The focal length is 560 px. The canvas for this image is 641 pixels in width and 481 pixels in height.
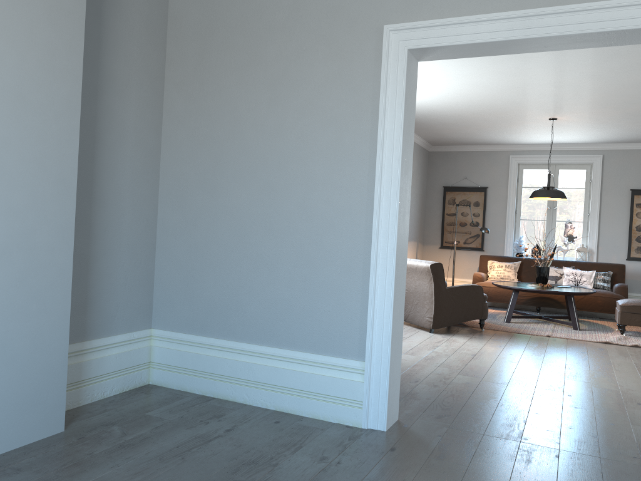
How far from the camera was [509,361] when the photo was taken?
16.3 ft

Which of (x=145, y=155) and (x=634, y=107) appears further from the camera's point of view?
(x=634, y=107)

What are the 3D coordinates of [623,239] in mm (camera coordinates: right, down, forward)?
(4862, 43, 8917)

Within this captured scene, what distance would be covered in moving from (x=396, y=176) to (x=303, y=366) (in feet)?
3.96

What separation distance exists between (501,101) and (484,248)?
3712 mm

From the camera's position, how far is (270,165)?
3.35m

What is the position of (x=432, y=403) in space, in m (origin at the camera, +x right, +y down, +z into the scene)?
(0.72, 1.07, 3.56)

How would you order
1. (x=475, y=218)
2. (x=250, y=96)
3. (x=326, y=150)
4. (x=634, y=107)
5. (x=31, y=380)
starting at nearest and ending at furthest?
1. (x=31, y=380)
2. (x=326, y=150)
3. (x=250, y=96)
4. (x=634, y=107)
5. (x=475, y=218)

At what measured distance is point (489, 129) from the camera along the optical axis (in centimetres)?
836

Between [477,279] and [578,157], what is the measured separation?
2.72 m

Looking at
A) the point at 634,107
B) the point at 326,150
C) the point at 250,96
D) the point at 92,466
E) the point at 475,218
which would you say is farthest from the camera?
the point at 475,218

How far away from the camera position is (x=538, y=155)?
31.0 ft

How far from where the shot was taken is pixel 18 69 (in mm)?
2434

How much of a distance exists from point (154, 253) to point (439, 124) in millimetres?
5659

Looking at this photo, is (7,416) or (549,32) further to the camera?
(549,32)

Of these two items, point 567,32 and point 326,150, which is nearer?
point 567,32

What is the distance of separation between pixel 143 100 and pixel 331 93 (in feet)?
4.05

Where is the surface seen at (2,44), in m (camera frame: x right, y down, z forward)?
(-1.35, -0.82, 2.36)

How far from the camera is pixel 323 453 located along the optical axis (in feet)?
8.74

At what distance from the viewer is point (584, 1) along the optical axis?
2.64 metres

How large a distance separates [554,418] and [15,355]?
118 inches

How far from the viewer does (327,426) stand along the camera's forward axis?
9.96 feet

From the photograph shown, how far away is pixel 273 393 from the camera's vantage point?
3.27m
